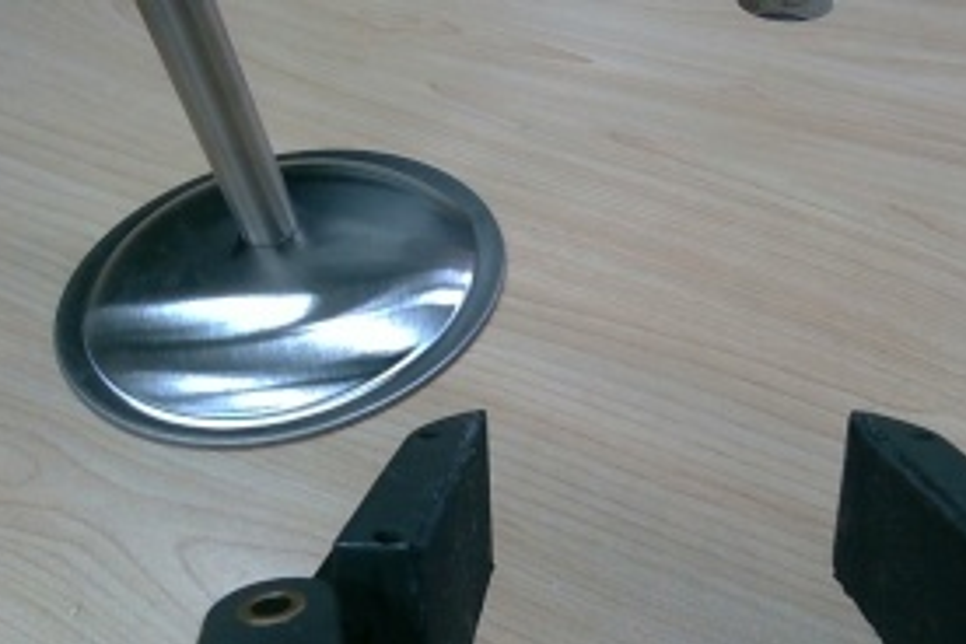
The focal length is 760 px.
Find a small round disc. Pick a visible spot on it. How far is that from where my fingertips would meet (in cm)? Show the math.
Where the fingertips would meet: pixel (660, 477), depth ≈ 11.2 cm
Small round disc: pixel (239, 344), depth ≈ 23.2 cm
Ahead = object depth − fingertip depth = 23.2 − 11.2 = 12.0 cm
Right of the fingertips ≈ -11.9 cm
Down from the fingertips ≈ -3.2 cm
Total distance = √(ahead² + right² + down²) = √(12.0² + (-11.9)² + (-3.2)²) = 17.2 cm
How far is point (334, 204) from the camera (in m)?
0.27
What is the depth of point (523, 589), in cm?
18.8
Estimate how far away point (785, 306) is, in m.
0.25
